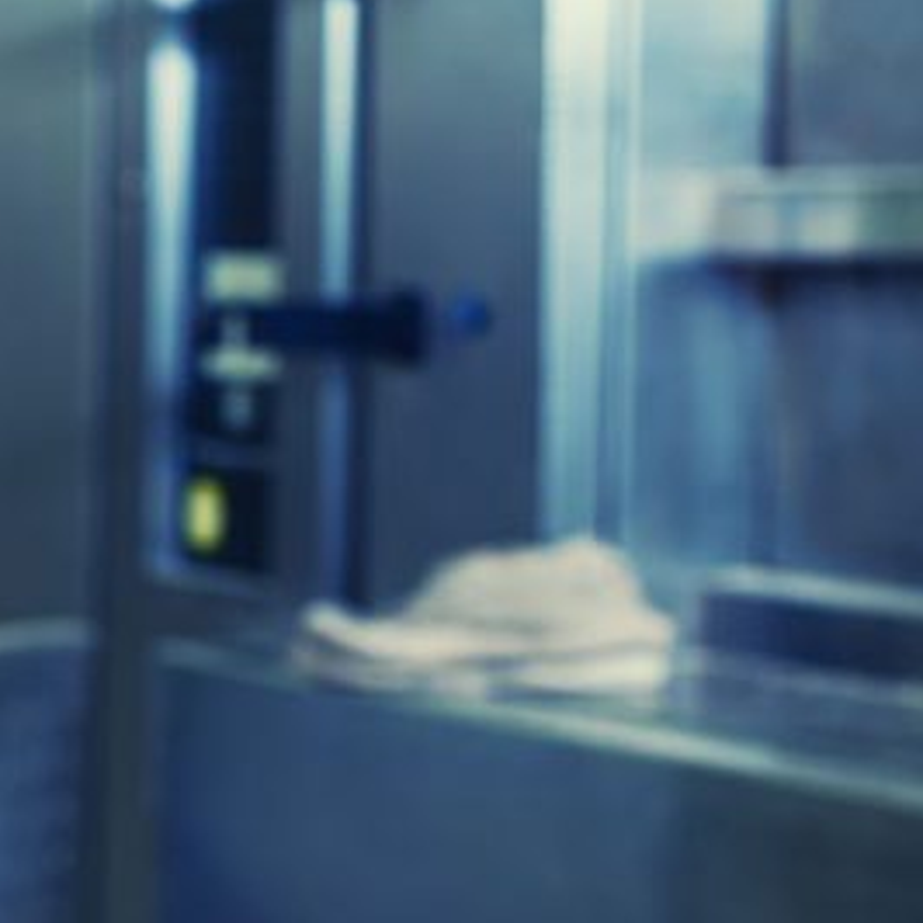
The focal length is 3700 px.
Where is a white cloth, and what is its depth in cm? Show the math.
Pixel: (501, 629)
Edges: (293, 643), (664, 615)
Span in the image = √((664 − 293)² + (643 − 615)²) = 372 px
Physical span ≈ 27.0 cm
Depth = focal length × physical span ÷ span in the image = 3700 × 27.0 ÷ 372 = 268.5 cm
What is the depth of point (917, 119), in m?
2.763
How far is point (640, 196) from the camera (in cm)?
285.5
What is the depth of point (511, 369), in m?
2.871
